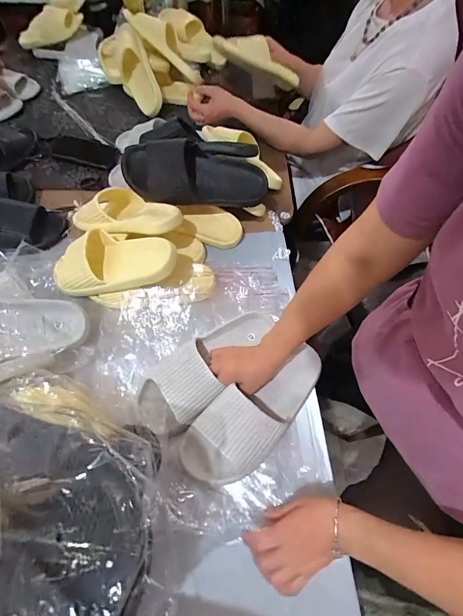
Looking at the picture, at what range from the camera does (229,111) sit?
837 mm

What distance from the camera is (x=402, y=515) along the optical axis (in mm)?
648

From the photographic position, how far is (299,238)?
3.948ft

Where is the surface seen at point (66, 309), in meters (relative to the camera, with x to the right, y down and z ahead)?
(-0.279, 0.003, 0.540)

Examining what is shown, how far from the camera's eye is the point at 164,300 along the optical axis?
1.889 feet

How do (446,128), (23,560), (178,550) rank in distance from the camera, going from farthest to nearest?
(178,550)
(23,560)
(446,128)

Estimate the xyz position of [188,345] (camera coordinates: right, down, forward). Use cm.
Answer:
(-6.8, 6.1, 51.1)

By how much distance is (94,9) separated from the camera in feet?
3.90

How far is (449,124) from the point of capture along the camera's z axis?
0.22 metres

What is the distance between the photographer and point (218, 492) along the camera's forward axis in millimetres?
458

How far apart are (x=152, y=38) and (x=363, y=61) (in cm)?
63.7

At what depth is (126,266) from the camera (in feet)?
1.83

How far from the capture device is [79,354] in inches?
21.24

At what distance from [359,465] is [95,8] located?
1.90 metres

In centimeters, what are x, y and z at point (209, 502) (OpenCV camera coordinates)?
(-3.1, 27.6, 45.1)

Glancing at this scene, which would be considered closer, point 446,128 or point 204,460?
point 446,128

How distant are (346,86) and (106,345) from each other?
2.895 feet

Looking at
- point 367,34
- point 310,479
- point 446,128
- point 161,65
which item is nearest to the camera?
point 446,128

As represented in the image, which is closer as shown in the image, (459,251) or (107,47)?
(459,251)

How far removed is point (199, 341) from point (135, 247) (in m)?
0.20

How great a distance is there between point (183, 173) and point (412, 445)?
1.945 feet

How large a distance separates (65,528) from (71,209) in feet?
2.23

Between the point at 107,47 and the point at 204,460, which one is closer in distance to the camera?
the point at 204,460
